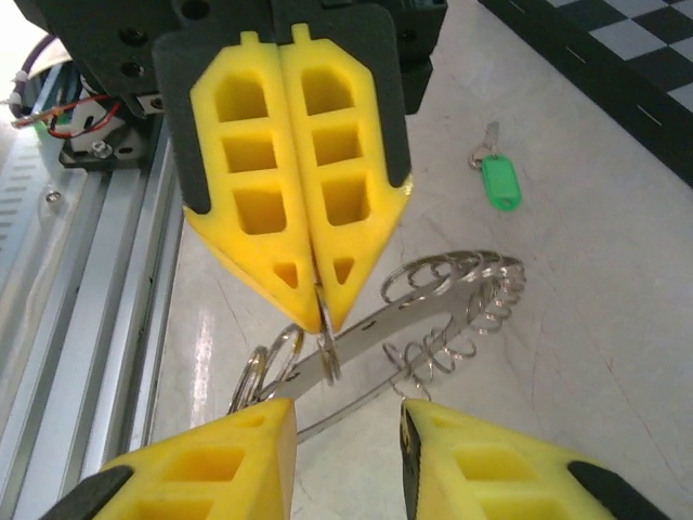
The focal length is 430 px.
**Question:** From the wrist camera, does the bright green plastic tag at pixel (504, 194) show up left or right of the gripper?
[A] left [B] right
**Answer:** B

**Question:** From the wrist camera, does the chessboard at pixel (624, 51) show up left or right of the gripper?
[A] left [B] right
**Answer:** B

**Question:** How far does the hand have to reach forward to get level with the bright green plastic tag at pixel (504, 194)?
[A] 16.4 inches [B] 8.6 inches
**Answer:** B

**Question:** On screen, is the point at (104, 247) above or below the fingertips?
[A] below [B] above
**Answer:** B

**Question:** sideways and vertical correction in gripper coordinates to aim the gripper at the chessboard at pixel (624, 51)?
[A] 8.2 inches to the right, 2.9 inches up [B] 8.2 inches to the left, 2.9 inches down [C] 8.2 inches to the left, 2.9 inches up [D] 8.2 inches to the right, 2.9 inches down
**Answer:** A

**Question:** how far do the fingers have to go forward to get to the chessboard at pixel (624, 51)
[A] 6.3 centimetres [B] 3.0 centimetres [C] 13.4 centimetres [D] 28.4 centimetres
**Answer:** D

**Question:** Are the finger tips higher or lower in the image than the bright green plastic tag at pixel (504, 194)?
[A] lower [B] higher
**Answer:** A

